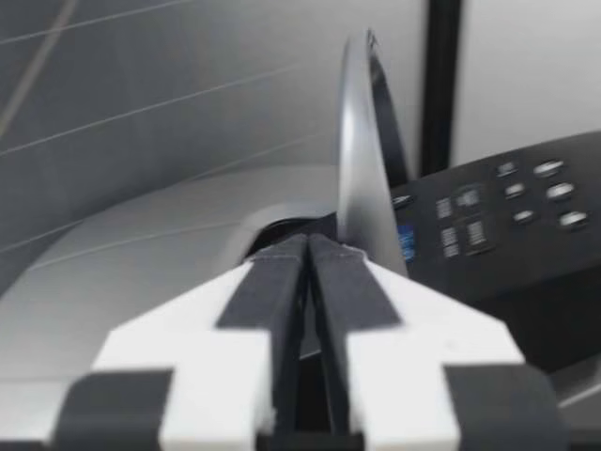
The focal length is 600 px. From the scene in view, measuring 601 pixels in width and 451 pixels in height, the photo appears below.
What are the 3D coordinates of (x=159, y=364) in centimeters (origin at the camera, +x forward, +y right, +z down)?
(6.1, -1.6, 1.5)

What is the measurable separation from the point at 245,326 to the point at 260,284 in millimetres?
17

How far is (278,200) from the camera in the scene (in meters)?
0.290

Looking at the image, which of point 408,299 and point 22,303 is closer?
point 408,299

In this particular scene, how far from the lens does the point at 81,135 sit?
0.306 metres

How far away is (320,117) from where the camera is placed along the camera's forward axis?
38.9 cm

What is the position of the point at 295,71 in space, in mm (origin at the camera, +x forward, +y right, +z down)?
(361, -14, -91)

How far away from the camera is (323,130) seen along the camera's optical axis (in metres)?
0.394

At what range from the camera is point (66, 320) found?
238mm

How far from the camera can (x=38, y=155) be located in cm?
29.9

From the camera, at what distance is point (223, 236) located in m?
0.263

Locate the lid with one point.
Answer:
(355, 160)

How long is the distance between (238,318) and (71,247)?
0.771 feet

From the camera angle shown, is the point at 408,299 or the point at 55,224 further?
the point at 55,224

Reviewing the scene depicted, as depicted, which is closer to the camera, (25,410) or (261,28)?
(25,410)

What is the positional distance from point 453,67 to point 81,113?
242mm

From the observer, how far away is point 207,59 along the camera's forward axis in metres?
0.324

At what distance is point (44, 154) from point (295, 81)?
0.148m
